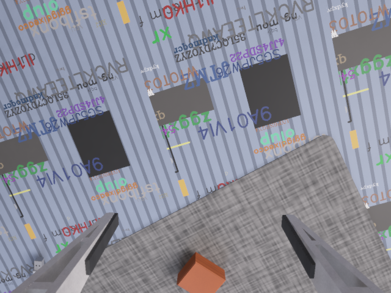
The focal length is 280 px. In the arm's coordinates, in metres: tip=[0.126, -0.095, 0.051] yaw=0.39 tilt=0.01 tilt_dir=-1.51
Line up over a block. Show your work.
Block: at (200, 275)
Where the gripper would land: (200, 153)
Error right in the picture ≈ 0.000 m
Error up in the picture ≈ -0.126 m
Picture right, in the arm's axes = (cos(yaw), sin(yaw)) = (cos(0.39), sin(0.39)) = (0.925, 0.380)
Picture up, in the arm's axes = (-sin(yaw), cos(yaw)) = (-0.380, 0.925)
Move = error right × picture right + error up × picture up = 0.000 × (0.925, 0.380) + (-0.126) × (-0.380, 0.925) = (0.048, -0.117) m
Goal = tip + move = (0.126, -0.095) + (0.048, -0.117) = (0.174, -0.212) m
Length of the move = √(0.048² + (-0.117)²) = 0.126 m
Lined up before the move (within 0.02 m)? 0.126 ≥ 0.02, so no
